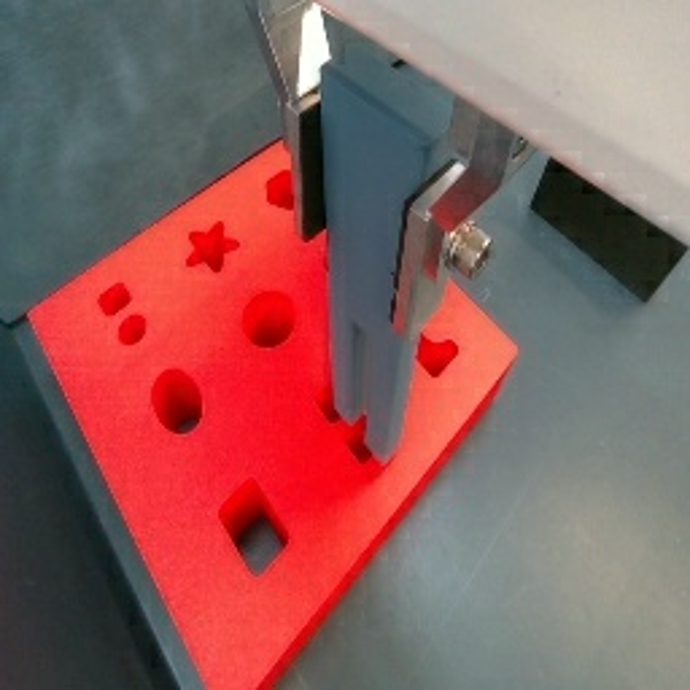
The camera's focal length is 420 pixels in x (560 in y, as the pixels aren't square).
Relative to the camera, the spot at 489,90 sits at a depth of 7 cm.
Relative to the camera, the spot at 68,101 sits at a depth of 33 cm.
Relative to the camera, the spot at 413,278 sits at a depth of 13 cm.
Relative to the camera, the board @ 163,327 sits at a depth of 27 cm.
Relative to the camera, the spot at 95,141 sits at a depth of 34 cm.
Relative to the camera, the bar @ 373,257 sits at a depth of 15 cm.
